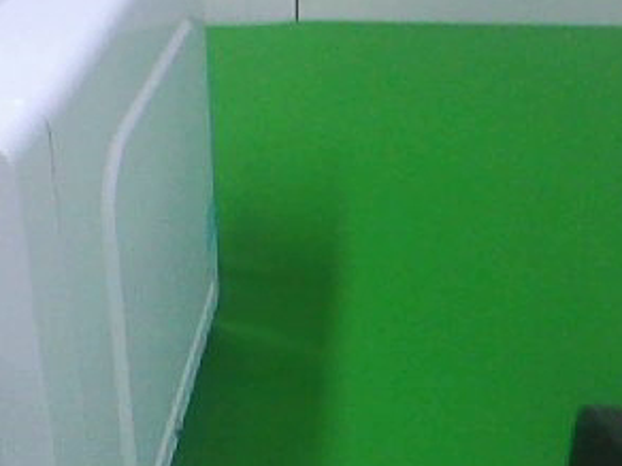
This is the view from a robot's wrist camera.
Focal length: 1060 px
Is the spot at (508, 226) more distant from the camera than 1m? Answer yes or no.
No
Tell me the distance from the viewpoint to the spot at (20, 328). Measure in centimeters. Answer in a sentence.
The estimated depth of the spot at (20, 328) from the camera is 31.1cm.
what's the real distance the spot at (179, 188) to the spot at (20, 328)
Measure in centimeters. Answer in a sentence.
The straight-line distance between the spot at (179, 188) and the spot at (20, 328) is 19.3cm.
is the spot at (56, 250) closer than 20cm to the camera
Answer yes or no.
No
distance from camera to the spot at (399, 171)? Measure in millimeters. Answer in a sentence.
The spot at (399, 171) appears at a camera distance of 783mm.
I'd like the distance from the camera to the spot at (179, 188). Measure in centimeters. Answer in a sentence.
The range from the camera to the spot at (179, 188) is 49.7cm.
